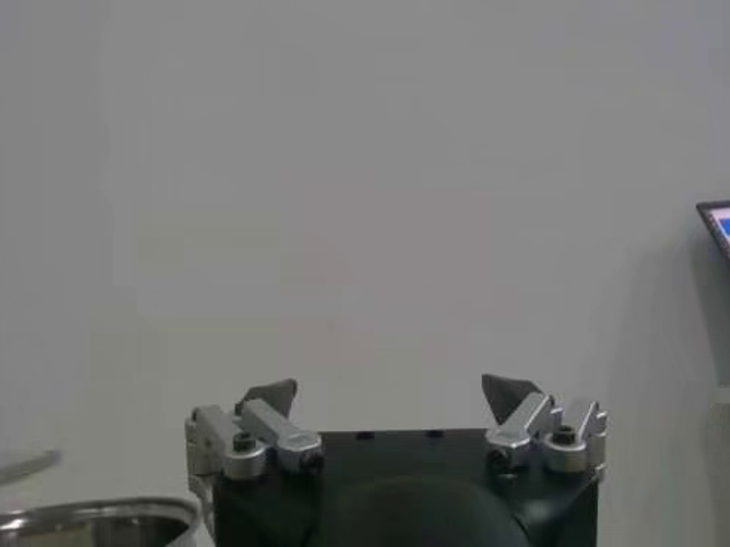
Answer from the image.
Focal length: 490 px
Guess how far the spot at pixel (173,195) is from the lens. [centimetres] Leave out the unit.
68.1
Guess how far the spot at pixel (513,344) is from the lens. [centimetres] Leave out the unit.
63.9
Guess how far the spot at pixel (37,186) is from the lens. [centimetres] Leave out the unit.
68.3
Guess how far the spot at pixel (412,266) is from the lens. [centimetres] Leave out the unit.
65.9
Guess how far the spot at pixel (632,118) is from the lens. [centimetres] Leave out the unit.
70.9
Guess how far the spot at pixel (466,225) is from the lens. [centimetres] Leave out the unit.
66.9
